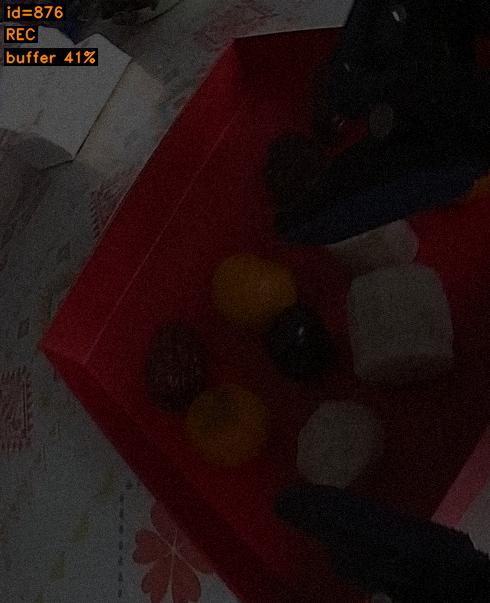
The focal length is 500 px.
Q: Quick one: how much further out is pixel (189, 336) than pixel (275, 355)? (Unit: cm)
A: 4.9
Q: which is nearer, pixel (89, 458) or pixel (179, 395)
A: pixel (179, 395)
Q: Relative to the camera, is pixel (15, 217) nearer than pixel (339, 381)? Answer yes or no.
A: no
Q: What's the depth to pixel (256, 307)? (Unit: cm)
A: 19.2
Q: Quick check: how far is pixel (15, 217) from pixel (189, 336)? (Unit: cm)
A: 37.6
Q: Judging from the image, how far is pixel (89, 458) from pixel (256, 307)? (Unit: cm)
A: 14.1
